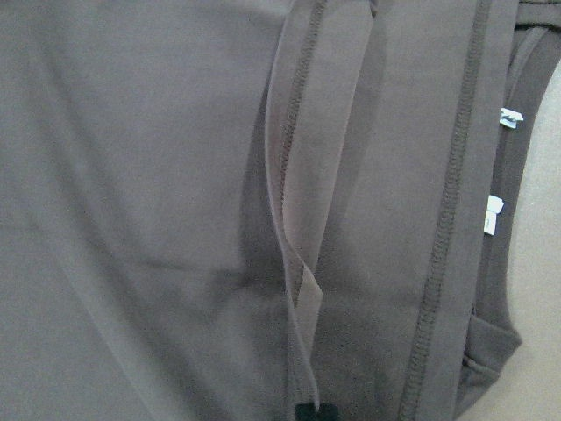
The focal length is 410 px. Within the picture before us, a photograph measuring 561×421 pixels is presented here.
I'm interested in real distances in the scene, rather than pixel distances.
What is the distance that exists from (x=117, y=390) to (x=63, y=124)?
0.482 feet

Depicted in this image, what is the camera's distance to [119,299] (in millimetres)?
200

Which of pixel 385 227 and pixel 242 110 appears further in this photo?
pixel 242 110

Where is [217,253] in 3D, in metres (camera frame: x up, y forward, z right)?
(-0.022, 0.202, -0.032)

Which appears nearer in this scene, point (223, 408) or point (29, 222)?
point (223, 408)

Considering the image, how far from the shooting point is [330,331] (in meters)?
0.187

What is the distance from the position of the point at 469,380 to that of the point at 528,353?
0.030 metres

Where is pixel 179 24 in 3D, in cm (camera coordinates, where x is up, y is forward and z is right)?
(11.0, 24.2, -6.1)

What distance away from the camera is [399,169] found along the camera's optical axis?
0.686ft

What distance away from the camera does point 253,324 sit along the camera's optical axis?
0.630 feet

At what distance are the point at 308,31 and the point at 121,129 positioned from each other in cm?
12.0

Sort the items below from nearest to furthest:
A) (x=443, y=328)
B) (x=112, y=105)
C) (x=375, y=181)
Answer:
(x=443, y=328) → (x=375, y=181) → (x=112, y=105)

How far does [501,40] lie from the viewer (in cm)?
22.4

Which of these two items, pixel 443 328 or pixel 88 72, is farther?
pixel 88 72

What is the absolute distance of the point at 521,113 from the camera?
213 millimetres

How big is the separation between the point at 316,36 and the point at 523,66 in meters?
0.115

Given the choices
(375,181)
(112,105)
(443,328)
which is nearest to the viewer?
(443,328)

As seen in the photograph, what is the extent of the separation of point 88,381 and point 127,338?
2.7cm

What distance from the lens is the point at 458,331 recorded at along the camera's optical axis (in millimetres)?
183

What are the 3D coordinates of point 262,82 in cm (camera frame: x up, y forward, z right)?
(7.2, 22.8, -1.1)

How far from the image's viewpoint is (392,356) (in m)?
0.182

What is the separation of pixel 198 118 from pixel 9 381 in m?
0.161

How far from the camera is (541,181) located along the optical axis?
0.204 m
